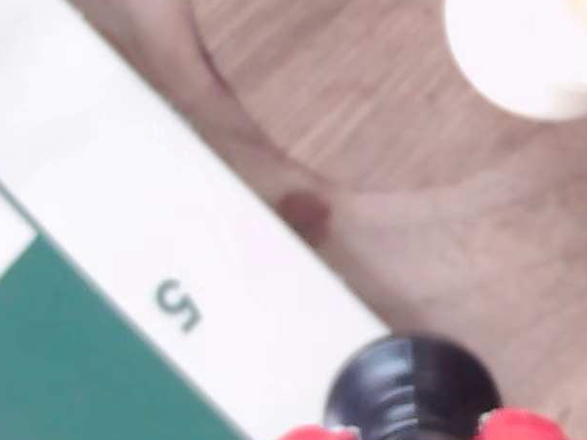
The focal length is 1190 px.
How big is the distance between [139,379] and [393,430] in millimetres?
46

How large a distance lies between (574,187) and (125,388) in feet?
0.199

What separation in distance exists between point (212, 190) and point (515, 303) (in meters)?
0.039

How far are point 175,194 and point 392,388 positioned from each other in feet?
0.134

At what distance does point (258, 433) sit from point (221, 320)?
15mm

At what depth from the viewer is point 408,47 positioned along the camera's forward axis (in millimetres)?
140

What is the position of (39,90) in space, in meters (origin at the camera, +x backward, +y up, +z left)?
(-0.143, 0.016, 0.031)

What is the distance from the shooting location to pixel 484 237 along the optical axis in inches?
5.59

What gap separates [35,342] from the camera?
0.481ft

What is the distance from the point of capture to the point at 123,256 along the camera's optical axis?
144 millimetres

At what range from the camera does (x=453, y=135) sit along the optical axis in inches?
5.54

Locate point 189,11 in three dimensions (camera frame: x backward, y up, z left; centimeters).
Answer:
(-14.2, 2.5, 1.3)

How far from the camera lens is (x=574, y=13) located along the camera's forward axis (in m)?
0.089

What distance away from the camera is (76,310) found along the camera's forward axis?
146 millimetres

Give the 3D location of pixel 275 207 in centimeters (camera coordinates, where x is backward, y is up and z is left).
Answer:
(-14.3, 0.2, 0.2)

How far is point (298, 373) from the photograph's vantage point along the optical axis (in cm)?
14.4

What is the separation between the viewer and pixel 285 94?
0.142m
